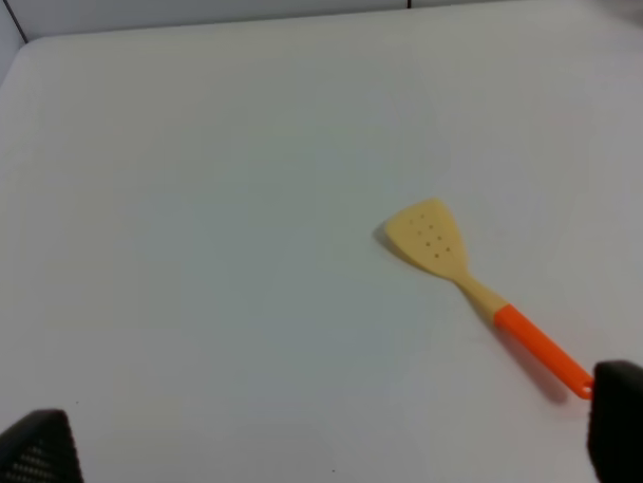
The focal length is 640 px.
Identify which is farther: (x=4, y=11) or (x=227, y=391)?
(x=4, y=11)

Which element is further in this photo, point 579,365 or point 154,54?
point 154,54

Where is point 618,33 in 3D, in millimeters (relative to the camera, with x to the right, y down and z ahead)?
(296, -208, 650)

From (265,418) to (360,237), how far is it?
0.528 feet

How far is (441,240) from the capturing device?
1.570 ft

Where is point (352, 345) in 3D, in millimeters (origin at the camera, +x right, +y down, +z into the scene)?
(21, 70, 435)

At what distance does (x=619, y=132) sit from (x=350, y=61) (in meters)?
0.261

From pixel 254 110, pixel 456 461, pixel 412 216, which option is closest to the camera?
pixel 456 461

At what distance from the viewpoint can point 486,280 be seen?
0.461 metres

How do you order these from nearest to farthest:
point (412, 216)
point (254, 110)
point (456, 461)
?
point (456, 461) < point (412, 216) < point (254, 110)

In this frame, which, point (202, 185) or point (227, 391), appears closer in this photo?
point (227, 391)

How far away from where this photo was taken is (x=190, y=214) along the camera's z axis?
1.735 feet

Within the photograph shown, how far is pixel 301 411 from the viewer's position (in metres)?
0.406

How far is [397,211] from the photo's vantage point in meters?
0.511

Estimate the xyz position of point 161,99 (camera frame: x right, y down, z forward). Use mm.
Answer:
(-158, -140, 635)

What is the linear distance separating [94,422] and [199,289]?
0.116 metres

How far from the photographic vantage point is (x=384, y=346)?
1.418 ft

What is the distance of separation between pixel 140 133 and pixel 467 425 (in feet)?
1.293

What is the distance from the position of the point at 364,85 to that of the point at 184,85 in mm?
182

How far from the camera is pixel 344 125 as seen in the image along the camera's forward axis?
0.588 metres

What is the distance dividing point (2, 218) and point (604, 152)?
1.655 feet

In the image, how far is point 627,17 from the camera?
26.26 inches

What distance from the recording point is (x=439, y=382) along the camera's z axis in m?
0.413
